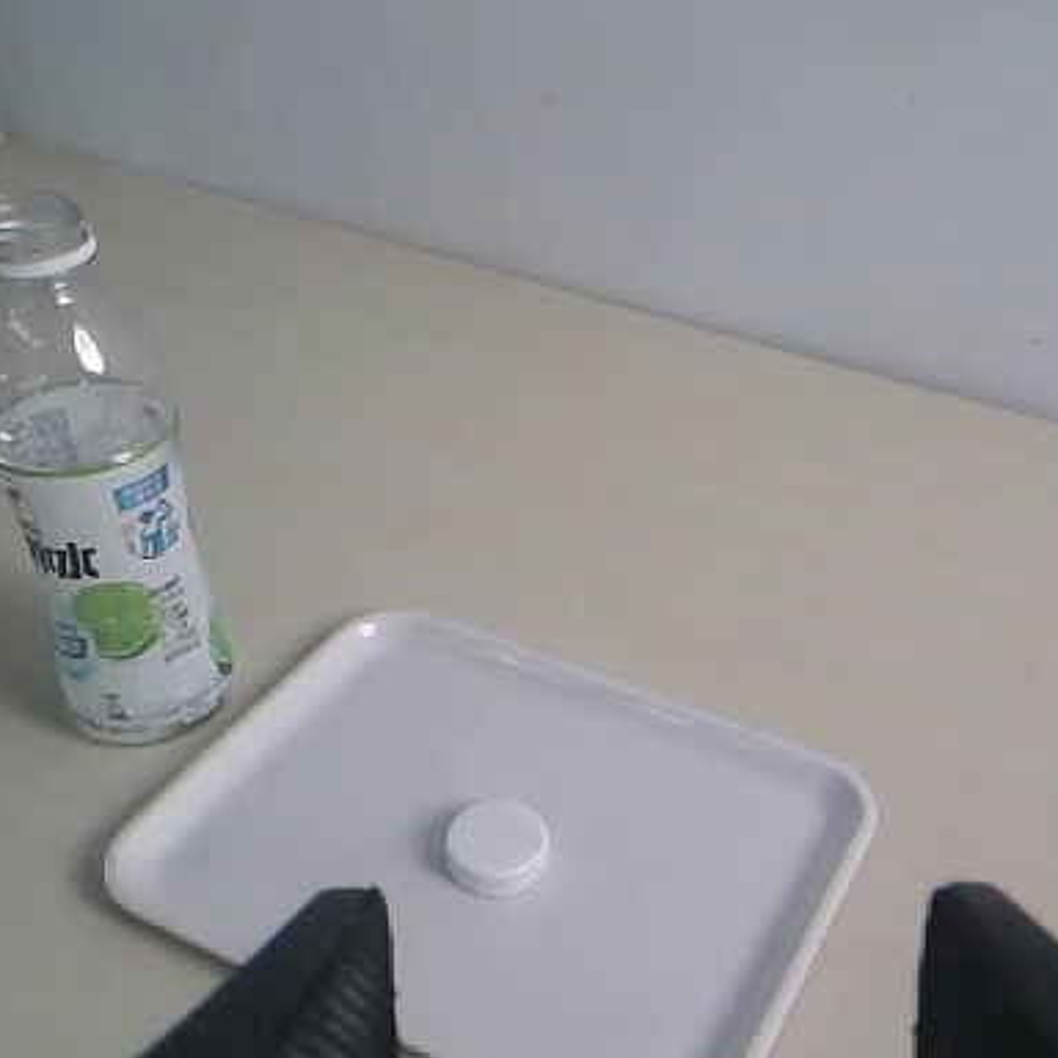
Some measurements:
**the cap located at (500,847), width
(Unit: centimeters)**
around 4.3 cm

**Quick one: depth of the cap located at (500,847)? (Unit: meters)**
around 0.527 m

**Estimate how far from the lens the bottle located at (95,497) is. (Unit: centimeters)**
around 48.8 cm

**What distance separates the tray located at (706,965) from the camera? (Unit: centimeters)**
around 50.7 cm

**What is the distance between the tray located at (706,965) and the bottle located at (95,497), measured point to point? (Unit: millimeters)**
around 280 mm

